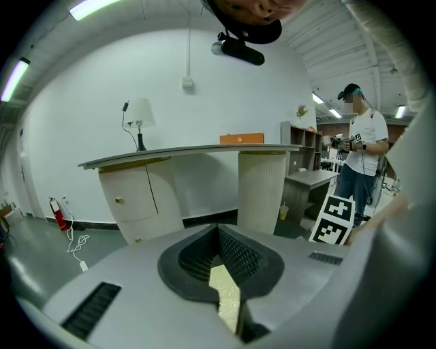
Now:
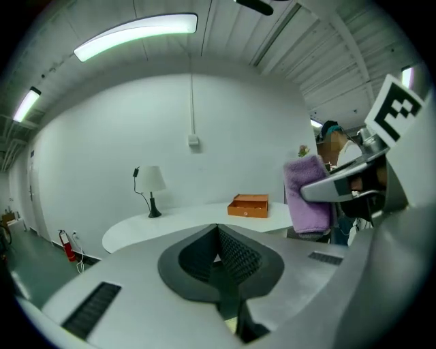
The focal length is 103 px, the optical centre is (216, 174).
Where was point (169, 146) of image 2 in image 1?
[162, 88]
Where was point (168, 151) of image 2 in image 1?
[160, 92]
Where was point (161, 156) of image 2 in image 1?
[153, 97]
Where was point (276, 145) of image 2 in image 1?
[274, 101]
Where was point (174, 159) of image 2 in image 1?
[165, 100]
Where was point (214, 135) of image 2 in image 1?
[210, 80]
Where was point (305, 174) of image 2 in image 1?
moved
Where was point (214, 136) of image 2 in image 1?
[210, 81]
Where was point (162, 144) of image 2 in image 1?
[155, 86]
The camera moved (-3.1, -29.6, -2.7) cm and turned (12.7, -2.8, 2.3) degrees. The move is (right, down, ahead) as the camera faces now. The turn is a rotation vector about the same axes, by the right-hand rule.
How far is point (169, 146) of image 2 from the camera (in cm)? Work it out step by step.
Match in image 1: (162, 88)
Lens distortion: too large to triangulate
Depth by eye ≈ 84.0 cm
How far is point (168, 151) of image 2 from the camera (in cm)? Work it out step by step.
Match in image 1: (160, 92)
Lens distortion: too large to triangulate
Depth by eye ≈ 83.9 cm
